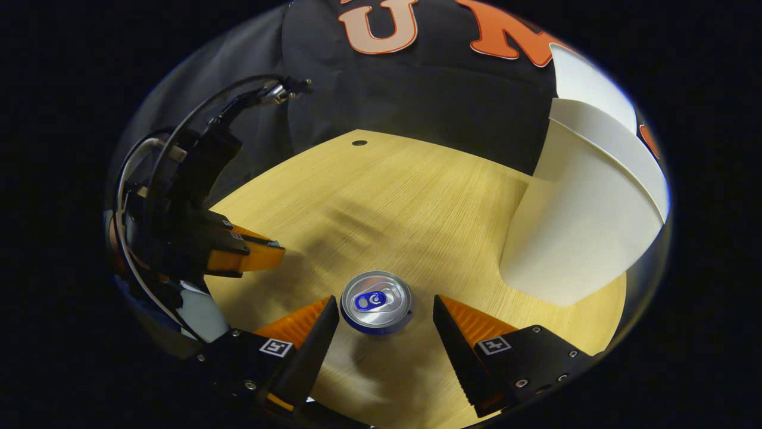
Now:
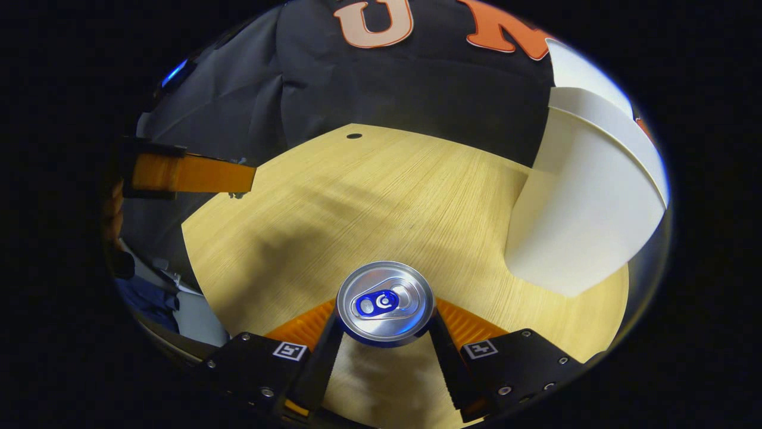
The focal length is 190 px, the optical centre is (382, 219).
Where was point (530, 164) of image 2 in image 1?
[530, 172]
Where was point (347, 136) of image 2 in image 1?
[353, 142]
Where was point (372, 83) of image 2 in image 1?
[377, 90]
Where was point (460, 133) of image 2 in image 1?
[463, 141]
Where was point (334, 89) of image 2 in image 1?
[340, 95]
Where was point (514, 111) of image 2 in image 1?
[516, 120]
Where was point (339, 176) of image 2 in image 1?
[343, 184]
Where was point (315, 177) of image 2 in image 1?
[321, 185]
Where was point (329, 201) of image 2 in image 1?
[333, 209]
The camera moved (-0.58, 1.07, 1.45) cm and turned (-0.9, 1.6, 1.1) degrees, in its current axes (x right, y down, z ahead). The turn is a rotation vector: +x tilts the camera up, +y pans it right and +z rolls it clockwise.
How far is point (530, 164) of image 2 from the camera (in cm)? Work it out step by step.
Same point in image 1: (530, 172)
Lens distortion: too large to triangulate
Depth by eye ≈ 38.9 cm
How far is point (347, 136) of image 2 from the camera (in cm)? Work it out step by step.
Same point in image 1: (353, 142)
Lens distortion: too large to triangulate
Depth by eye ≈ 52.7 cm
